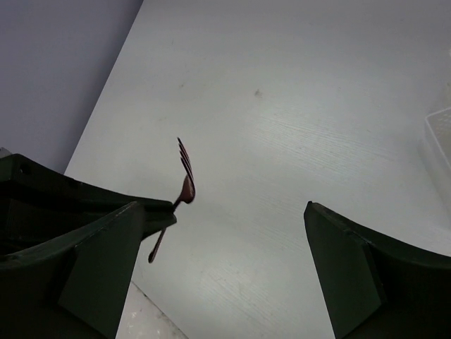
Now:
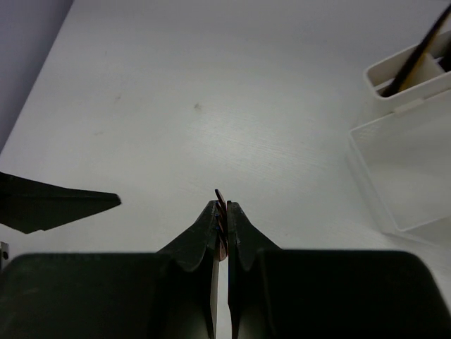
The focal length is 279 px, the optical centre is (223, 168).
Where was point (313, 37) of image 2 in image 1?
[388, 15]
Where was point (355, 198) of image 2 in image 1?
[428, 192]
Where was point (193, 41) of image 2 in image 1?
[255, 27]
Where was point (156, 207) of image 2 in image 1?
[214, 191]
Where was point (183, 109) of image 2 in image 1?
[243, 95]
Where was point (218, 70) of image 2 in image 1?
[279, 56]
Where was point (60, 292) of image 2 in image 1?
on the gripper
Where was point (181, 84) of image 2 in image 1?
[242, 71]
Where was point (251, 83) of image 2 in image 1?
[314, 68]
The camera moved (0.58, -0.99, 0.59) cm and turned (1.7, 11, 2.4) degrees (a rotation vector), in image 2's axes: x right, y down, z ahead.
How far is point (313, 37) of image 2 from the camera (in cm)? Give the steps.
Same point in image 1: (388, 15)
Lens distortion: small
Without the rotation = (388, 15) rotated by (-1.7, -11, -2.4) degrees = (315, 33)
Shift in y = 33 - 37 = -4 px, too small to triangulate
Estimated depth ~ 46.2 cm
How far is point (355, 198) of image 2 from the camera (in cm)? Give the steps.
Same point in image 1: (428, 192)
Lens distortion: small
Without the rotation = (428, 192) rotated by (-1.7, -11, -2.4) degrees = (356, 191)
Shift in y = 191 - 198 = -7 px, too small to triangulate
Estimated depth ~ 38.5 cm
